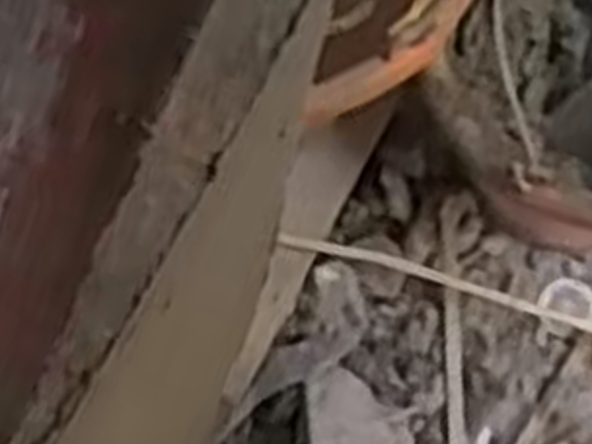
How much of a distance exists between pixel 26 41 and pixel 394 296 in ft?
2.476

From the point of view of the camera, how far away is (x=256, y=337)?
985mm

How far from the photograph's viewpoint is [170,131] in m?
0.375

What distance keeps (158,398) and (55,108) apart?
0.638m

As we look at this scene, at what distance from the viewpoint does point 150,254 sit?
364 millimetres

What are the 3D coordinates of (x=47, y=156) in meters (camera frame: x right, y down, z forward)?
(-0.046, -0.012, 0.281)

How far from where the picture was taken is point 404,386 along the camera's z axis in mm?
1000

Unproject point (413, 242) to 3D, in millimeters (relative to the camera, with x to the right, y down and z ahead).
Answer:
(79, 14, 1026)

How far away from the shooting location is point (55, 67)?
0.885ft

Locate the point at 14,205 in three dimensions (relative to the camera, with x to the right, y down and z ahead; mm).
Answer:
(-54, -3, 289)

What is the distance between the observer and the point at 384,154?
1050mm

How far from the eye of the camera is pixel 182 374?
0.894 m

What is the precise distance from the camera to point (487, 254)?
103.4 centimetres

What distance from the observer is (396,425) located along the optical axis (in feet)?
3.236
